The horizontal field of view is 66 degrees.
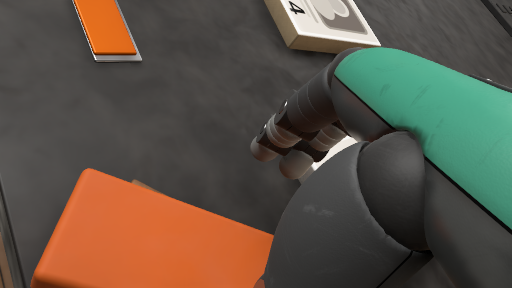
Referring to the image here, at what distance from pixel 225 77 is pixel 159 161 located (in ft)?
0.36

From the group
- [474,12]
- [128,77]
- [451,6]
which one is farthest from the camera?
[474,12]

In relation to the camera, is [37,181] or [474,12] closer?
[37,181]

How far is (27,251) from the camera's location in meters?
0.20

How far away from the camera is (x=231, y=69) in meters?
0.35

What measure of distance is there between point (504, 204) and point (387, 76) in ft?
0.19

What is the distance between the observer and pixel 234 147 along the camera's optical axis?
302mm

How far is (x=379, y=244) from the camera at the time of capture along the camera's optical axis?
9.3 cm

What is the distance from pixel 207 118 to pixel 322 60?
0.613 feet

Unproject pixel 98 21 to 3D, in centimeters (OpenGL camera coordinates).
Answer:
(-11.7, 9.1, -29.1)

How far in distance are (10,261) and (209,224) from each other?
0.362ft

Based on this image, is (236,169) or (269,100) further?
(269,100)

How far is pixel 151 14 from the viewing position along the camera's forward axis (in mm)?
333

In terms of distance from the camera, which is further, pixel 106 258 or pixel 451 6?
pixel 451 6

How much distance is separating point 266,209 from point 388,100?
0.19 metres

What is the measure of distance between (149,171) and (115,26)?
0.12m

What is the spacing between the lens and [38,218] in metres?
0.21

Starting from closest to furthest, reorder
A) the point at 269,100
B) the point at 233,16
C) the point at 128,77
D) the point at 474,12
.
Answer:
the point at 128,77 < the point at 269,100 < the point at 233,16 < the point at 474,12

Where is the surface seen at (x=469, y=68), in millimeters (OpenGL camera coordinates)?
(360, 127, -661)

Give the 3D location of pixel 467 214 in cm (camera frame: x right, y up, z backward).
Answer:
(4.0, -1.3, -7.5)

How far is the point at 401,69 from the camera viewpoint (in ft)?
0.38

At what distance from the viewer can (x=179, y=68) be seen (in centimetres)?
31.6

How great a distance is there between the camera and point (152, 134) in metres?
0.27
